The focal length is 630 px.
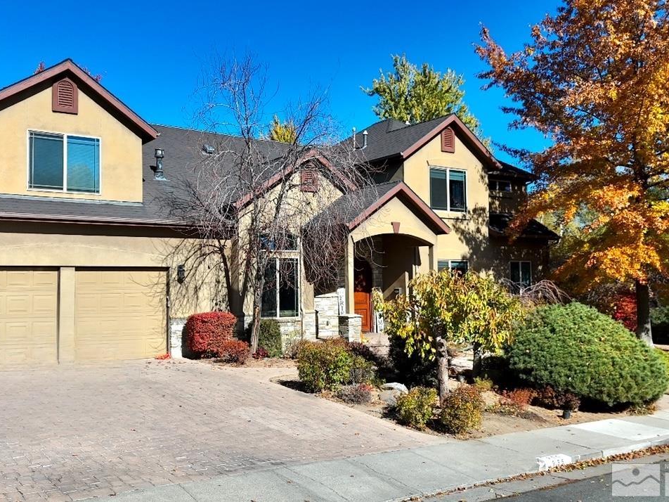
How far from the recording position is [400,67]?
40.2 metres

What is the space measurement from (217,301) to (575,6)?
12.7 m

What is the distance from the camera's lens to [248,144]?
583 inches

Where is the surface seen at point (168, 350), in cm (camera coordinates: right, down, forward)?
(-415, 248, 1547)

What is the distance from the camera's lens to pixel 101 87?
14.9 metres

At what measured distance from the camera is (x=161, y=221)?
49.0 feet

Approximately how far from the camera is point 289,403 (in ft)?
35.1

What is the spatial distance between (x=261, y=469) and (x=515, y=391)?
6.04 meters

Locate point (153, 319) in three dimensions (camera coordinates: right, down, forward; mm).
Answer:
(-4505, 1706, 15399)

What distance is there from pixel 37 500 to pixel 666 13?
18419 millimetres

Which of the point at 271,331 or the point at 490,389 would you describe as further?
the point at 271,331

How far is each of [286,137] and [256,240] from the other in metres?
14.5

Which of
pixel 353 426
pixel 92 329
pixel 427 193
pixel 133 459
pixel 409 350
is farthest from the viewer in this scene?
pixel 427 193

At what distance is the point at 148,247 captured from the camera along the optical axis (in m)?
15.1

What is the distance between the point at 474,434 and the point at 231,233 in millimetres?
8595

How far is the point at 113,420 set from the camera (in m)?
9.03

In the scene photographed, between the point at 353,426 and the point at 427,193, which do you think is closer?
the point at 353,426

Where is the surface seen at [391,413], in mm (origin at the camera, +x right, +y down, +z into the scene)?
(922, 2638, 10250)

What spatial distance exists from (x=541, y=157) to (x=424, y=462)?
43.6 feet

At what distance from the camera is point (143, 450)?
7.68 meters

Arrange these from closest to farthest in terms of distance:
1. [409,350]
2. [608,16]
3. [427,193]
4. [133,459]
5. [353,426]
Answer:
[133,459]
[353,426]
[409,350]
[608,16]
[427,193]

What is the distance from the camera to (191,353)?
603 inches
